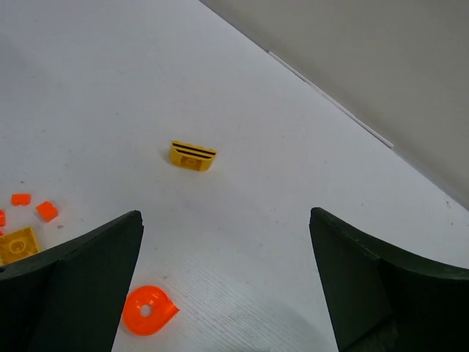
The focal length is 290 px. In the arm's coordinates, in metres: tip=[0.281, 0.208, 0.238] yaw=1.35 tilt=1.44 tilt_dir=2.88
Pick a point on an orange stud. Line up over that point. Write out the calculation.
Orange stud: pixel (46, 209)
Where the gripper would land: (171, 293)
Gap right in the picture ≈ -0.146 m
Gap up in the picture ≈ 0.075 m
Picture right, in the arm's axes = (cos(yaw), sin(yaw)) = (cos(1.35), sin(1.35)) = (0.219, 0.976)
Picture up, in the arm's axes = (-sin(yaw), cos(yaw)) = (-0.976, 0.219)
Move = gap right × picture right + gap up × picture up = -0.146 × (0.219, 0.976) + 0.075 × (-0.976, 0.219) = (-0.105, -0.126) m
Target = tip + move = (0.281, 0.208) + (-0.105, -0.126) = (0.176, 0.082) m
Length of the move = √((-0.105)² + (-0.126)²) = 0.164 m
Lined up already (within 0.02 m)? 0.164 ≥ 0.02, so no
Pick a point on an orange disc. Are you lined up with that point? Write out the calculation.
Orange disc: pixel (150, 296)
Where the gripper would land: (171, 293)
Gap right in the picture ≈ -0.023 m
Gap up in the picture ≈ -0.007 m
Picture right, in the arm's axes = (cos(yaw), sin(yaw)) = (cos(1.35), sin(1.35)) = (0.219, 0.976)
Picture up, in the arm's axes = (-sin(yaw), cos(yaw)) = (-0.976, 0.219)
Move = gap right × picture right + gap up × picture up = -0.023 × (0.219, 0.976) + (-0.007) × (-0.976, 0.219) = (0.002, -0.024) m
Target = tip + move = (0.281, 0.208) + (0.002, -0.024) = (0.283, 0.184) m
Length of the move = √(0.002² + (-0.024)²) = 0.024 m
Lined up (within 0.02 m)? 0.024 ≥ 0.02, so no
